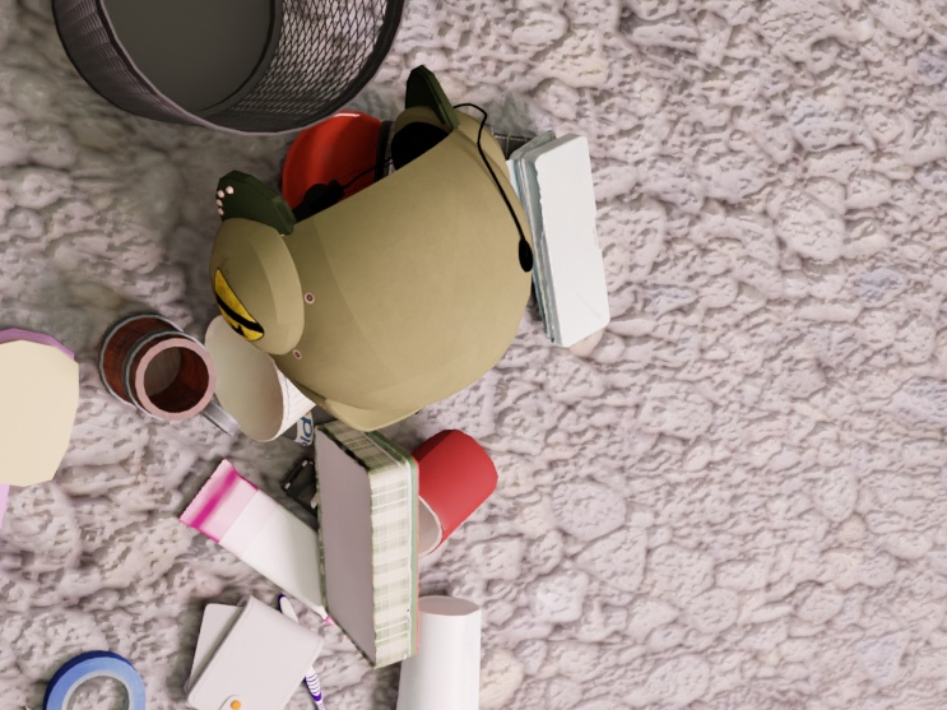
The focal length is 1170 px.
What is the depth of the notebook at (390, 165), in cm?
107.1
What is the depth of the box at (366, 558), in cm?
103.5
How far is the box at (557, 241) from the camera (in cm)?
110.4
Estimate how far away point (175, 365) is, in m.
0.930
